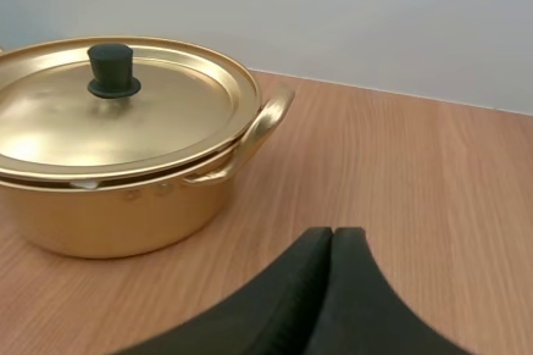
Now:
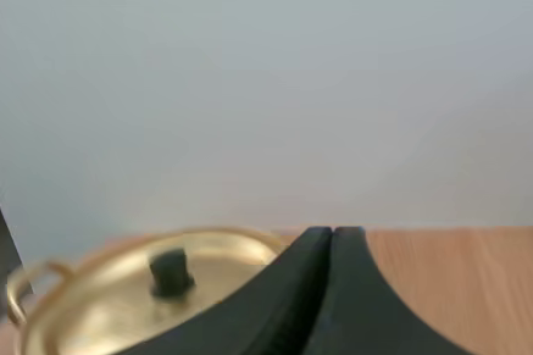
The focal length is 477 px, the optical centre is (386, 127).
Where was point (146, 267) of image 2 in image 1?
[86, 60]
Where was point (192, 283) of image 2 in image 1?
[136, 87]
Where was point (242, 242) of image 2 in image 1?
[195, 59]
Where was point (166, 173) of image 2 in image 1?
out of view
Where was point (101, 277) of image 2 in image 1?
[33, 63]
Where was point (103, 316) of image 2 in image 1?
[33, 101]
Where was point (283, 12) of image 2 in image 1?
out of view
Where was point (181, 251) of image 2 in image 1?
[127, 50]
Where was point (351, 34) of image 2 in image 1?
out of view
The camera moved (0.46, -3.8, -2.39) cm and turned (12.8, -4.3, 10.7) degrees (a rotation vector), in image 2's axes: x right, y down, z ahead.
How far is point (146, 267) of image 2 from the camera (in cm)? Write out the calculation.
In image 1: (86, 60)
Lens distortion: small
Without the rotation = (86, 60) rotated by (-12.8, 4.3, -10.7) degrees = (135, 219)
Parallax in y = 219 - 267 = -48 px
Pixels from centre = 219 - 127 = 92 px
Depth = (focal length · move down - pixels from centre · move ahead) / parallax = (477 · (-3.8) - 92 · (-2.39)) / (-48) = (-1812.6 - (-219.88)) / (-48) = -1592.72 / (-48) = 33.2 cm
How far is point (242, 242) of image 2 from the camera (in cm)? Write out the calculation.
In image 1: (195, 59)
Lens distortion: small
Without the rotation = (195, 59) rotated by (-12.8, 4.3, -10.7) degrees = (236, 198)
Parallax in y = 198 - 242 = -44 px
Pixels from centre = 198 - 127 = 71 px
Depth = (focal length · move down - pixels from centre · move ahead) / parallax = (477 · (-3.8) - 71 · (-2.39)) / (-44) = (-1812.6 - (-169.69)) / (-44) = -1642.91 / (-44) = 37.3 cm
